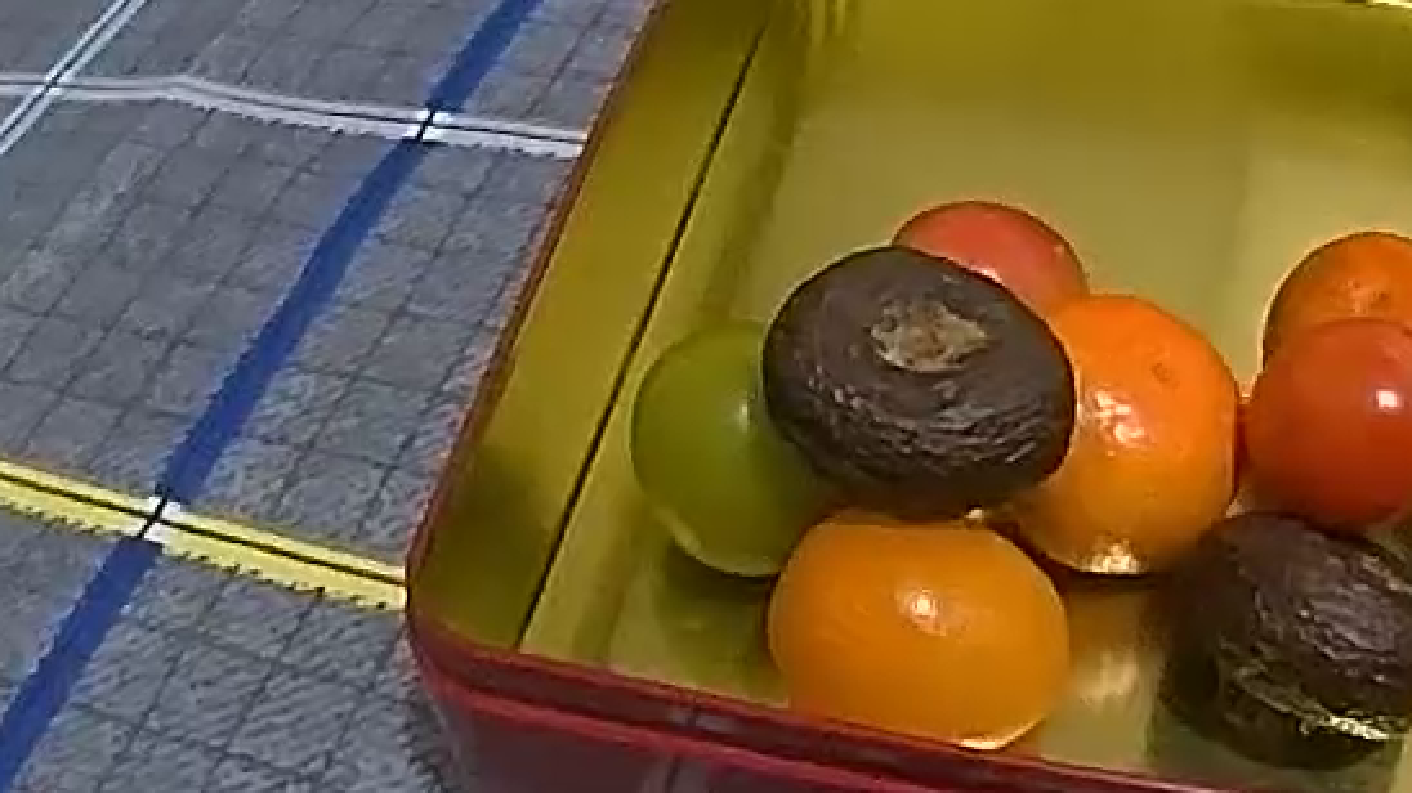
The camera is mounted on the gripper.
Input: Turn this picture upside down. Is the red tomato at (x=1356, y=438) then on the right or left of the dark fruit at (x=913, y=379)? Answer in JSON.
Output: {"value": "left"}
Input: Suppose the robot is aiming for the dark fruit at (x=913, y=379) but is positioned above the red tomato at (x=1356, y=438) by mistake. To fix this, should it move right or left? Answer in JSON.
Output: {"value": "left"}
